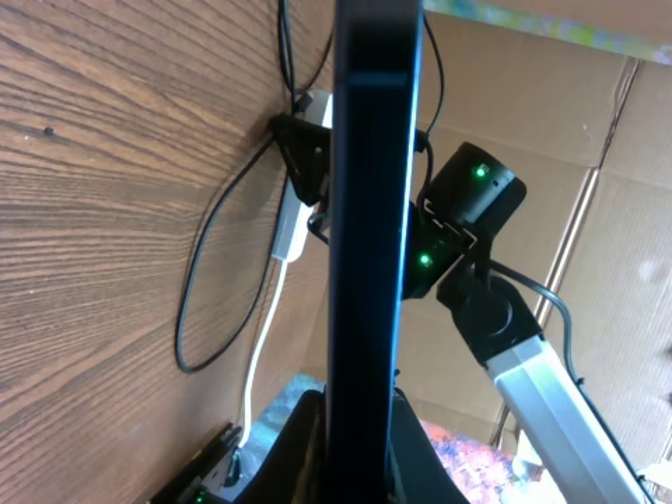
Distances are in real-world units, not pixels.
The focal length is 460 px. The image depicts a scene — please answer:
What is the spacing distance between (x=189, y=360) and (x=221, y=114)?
0.747ft

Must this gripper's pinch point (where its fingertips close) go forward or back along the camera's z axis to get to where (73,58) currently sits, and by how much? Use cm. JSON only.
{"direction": "forward", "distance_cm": 10.9}

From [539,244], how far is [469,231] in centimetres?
59.4

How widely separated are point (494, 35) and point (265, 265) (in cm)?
67.9

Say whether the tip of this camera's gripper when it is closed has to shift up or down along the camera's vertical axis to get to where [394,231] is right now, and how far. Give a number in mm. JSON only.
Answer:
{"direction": "up", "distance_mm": 37}

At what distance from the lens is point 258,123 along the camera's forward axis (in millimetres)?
411

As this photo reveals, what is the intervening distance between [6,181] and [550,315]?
92.0 centimetres

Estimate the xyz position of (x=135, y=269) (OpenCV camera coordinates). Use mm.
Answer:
(-132, 12, 300)

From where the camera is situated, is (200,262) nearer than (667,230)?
Yes

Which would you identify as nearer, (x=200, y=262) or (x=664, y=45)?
(x=200, y=262)

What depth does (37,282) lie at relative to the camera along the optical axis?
0.738 ft

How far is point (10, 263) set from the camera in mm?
206

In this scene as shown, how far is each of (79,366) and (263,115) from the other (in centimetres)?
25.6

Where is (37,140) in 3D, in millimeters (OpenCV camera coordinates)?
(-132, -49, 200)

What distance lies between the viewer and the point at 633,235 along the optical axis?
85.7cm

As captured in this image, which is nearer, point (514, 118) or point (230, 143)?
point (230, 143)

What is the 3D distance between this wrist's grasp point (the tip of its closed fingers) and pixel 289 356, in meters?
0.770

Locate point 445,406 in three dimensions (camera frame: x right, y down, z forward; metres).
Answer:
(0.233, 0.329, 0.964)

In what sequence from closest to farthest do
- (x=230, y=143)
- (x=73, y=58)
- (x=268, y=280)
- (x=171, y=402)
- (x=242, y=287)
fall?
1. (x=73, y=58)
2. (x=230, y=143)
3. (x=171, y=402)
4. (x=242, y=287)
5. (x=268, y=280)

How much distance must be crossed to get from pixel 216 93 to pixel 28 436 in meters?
0.246

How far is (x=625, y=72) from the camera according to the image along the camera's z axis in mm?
840

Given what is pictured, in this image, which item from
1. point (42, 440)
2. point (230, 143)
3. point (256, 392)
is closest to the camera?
point (42, 440)

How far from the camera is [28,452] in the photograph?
25.6 centimetres

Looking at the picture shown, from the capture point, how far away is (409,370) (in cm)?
97.3

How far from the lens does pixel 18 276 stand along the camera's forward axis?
21.3cm

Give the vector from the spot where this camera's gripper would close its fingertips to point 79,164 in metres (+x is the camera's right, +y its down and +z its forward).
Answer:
(-0.128, -0.078, 0.132)

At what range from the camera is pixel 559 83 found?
0.865 meters
